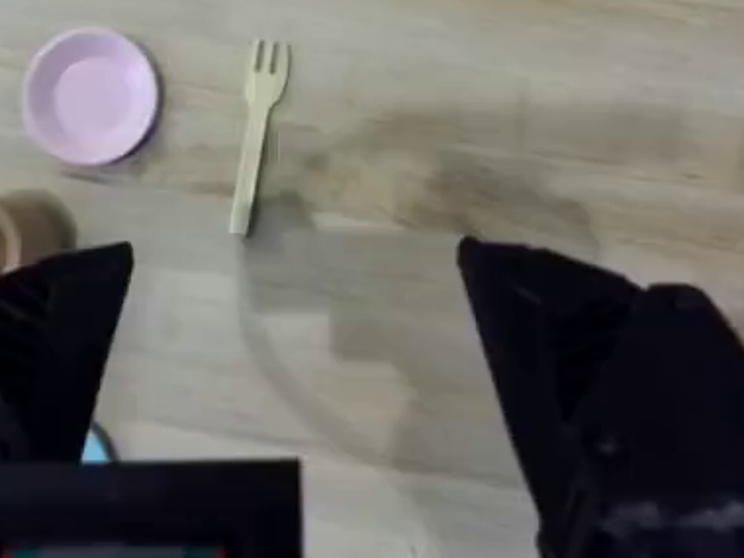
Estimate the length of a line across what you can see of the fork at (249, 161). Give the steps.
True size ≈ 11.3 cm
Edges: (235, 234), (273, 42)
Size in the image = √((273 - 235)² + (234 - 42)²) = 196 px
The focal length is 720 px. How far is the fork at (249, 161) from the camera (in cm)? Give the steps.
Depth = focal length × true size / size in the image = 720 × 11.3 / 196 = 41.5 cm
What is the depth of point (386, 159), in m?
0.407
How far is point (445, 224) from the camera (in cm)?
40.4
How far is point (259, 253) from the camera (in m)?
0.413
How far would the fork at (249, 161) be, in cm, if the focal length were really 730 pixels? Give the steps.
Depth = focal length × true size / size in the image = 730 × 11.3 / 196 = 42.1 cm
